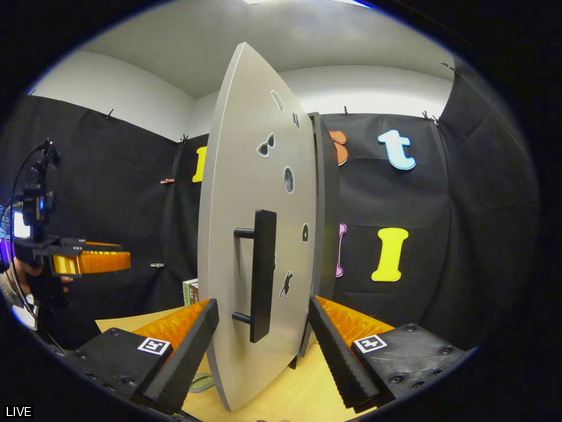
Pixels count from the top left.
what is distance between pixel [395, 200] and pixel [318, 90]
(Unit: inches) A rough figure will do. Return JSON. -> {"estimate_in": 45}
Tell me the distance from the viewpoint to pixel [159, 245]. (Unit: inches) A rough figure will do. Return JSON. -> {"estimate_in": 43}
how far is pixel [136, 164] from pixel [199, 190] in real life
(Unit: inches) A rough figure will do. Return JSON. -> {"estimate_in": 21}
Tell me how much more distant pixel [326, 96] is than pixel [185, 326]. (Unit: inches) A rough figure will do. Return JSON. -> {"estimate_in": 43}
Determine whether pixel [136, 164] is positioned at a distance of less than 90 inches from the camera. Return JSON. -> {"estimate": true}
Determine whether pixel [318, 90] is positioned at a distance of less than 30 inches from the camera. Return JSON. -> {"estimate": false}
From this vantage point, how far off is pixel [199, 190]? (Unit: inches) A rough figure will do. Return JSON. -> {"estimate_in": 45}
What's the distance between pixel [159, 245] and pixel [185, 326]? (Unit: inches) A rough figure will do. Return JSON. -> {"estimate_in": 51}
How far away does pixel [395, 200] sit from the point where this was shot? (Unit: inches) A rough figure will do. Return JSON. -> {"estimate_in": 31}
